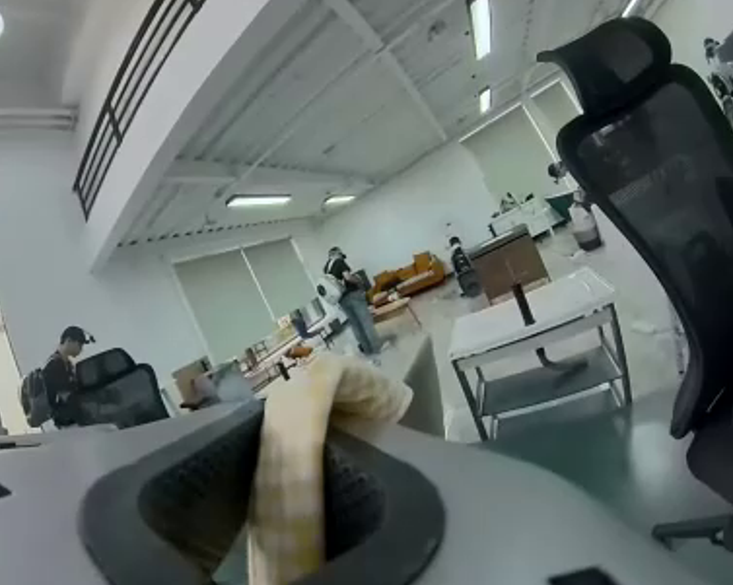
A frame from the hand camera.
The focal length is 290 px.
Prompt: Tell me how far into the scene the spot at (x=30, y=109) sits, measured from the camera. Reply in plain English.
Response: By my estimate, the spot at (x=30, y=109) is 1.69 meters from the camera.

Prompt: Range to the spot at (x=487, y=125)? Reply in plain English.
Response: Relative to the camera, the spot at (x=487, y=125) sits at a depth of 4.90 meters.

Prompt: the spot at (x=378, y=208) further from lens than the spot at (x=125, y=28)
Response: yes

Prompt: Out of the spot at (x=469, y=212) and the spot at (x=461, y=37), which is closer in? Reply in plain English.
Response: Out of the spot at (x=469, y=212) and the spot at (x=461, y=37), closest to the camera is the spot at (x=461, y=37).

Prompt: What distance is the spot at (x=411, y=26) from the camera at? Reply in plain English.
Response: By my estimate, the spot at (x=411, y=26) is 1.82 meters from the camera.

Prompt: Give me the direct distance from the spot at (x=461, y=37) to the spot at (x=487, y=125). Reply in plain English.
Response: The spot at (x=461, y=37) and the spot at (x=487, y=125) are 2.50 meters apart.

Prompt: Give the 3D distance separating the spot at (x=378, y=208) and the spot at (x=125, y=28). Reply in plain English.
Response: The actual distance between the spot at (x=378, y=208) and the spot at (x=125, y=28) is close to 5.24 meters.

